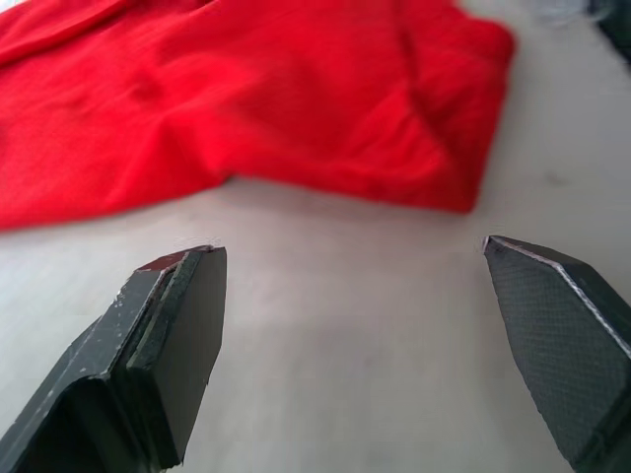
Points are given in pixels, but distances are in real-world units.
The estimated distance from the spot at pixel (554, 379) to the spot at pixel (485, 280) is 3.3 centimetres.
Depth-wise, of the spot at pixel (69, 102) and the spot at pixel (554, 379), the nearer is the spot at pixel (554, 379).
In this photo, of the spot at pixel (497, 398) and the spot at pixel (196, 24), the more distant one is the spot at pixel (196, 24).
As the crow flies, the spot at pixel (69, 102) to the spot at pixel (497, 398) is 22.7 centimetres.
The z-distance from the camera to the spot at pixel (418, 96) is 12.6 centimetres.
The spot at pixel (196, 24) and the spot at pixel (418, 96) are 11.8 centimetres apart.
